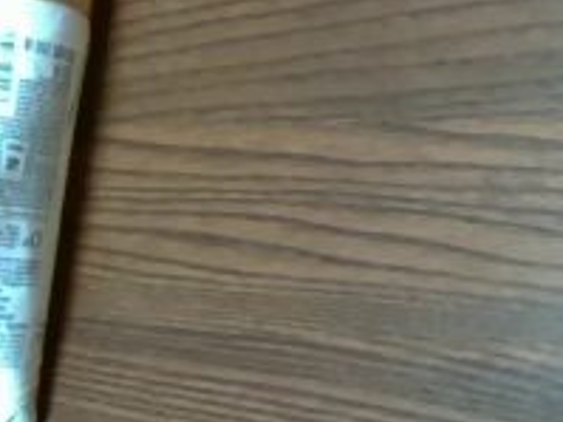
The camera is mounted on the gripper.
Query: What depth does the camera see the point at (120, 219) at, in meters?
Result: 0.351 meters
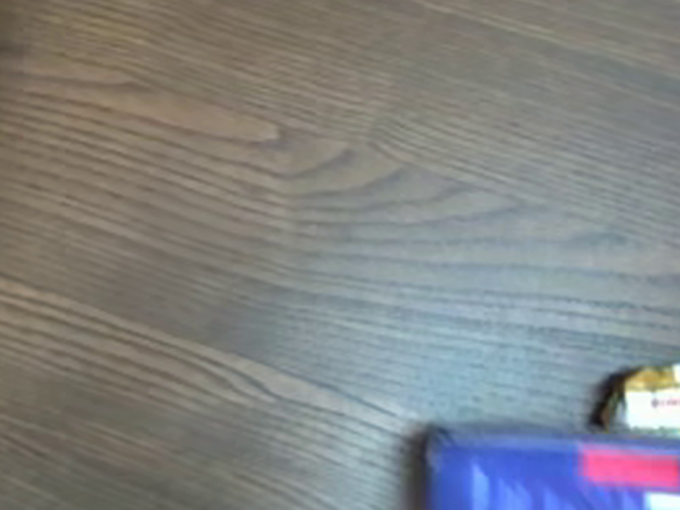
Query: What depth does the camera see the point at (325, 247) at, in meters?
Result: 0.446 meters
